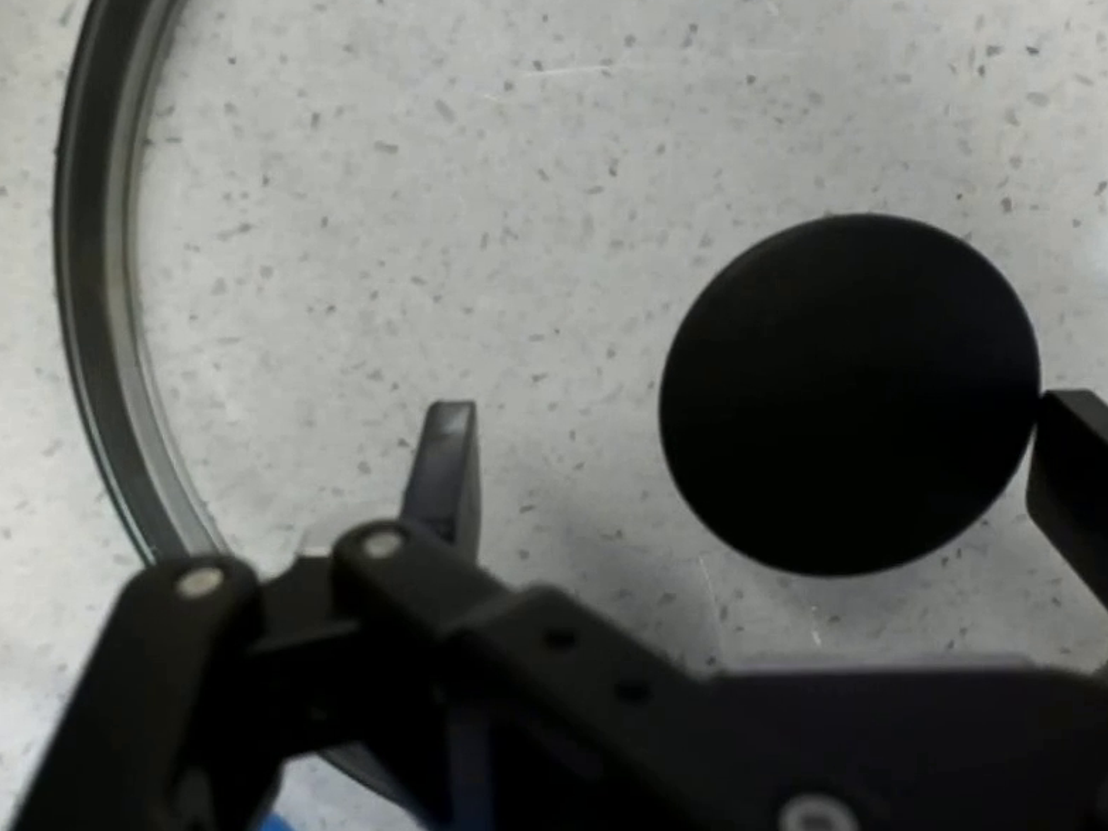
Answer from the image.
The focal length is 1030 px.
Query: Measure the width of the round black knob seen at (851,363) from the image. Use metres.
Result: 0.057 m
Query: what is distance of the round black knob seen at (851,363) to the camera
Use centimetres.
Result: 15.2 cm
